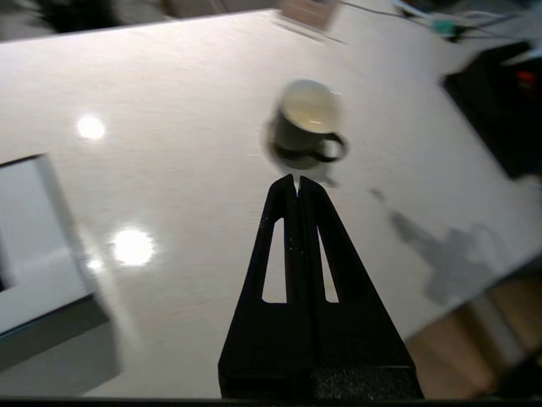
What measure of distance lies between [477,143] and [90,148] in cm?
66.8

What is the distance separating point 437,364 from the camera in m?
1.334

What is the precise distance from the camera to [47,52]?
50.5 cm

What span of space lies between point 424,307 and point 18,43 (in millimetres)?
684

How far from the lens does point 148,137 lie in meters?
0.505

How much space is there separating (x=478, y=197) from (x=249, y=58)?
463 mm

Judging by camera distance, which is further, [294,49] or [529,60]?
[529,60]

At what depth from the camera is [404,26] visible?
29.88 inches

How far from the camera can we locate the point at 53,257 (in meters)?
0.273

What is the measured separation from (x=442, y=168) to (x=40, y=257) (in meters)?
0.613

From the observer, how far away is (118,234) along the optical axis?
0.443 m

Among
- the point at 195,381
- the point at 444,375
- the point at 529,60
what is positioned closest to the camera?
the point at 195,381

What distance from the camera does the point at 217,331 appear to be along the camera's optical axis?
0.432 m

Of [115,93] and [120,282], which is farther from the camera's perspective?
[115,93]

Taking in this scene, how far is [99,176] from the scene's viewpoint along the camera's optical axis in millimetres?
463

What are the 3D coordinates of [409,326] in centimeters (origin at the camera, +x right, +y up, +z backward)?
(19.6, -17.3, -51.3)

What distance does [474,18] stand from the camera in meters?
0.810

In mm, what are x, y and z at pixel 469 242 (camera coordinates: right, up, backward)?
(326, -64, -601)

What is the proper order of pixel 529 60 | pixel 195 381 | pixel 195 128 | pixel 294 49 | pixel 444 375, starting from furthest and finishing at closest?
pixel 444 375 > pixel 529 60 > pixel 294 49 > pixel 195 128 > pixel 195 381

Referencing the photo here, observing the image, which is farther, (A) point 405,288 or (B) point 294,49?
(B) point 294,49

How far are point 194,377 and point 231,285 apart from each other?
0.372ft

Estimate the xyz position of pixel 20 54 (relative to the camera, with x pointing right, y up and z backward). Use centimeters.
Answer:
(-34.2, 20.3, -49.3)

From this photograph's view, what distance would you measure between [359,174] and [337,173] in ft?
0.128
